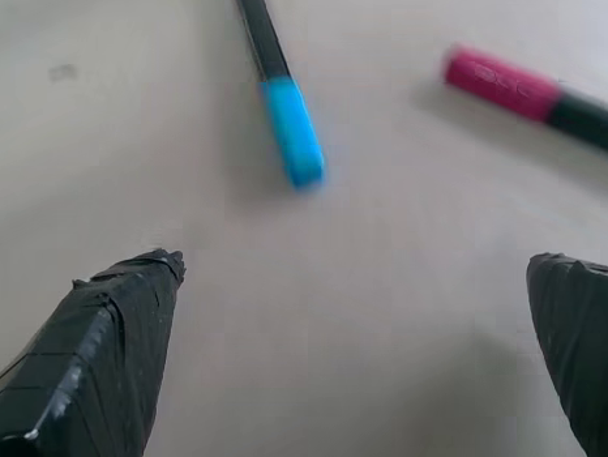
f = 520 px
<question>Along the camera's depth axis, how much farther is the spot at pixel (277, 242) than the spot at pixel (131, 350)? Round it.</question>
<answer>The spot at pixel (277, 242) sits 5 centimeters further back.</answer>
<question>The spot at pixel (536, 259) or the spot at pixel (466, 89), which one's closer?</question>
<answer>The spot at pixel (536, 259) is nearer the lens.</answer>
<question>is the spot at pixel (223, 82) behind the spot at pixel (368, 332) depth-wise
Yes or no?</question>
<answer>yes</answer>
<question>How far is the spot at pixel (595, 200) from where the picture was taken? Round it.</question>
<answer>12 centimeters.</answer>
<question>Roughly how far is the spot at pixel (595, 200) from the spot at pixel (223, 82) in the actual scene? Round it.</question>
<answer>They're about 11 centimeters apart.</answer>
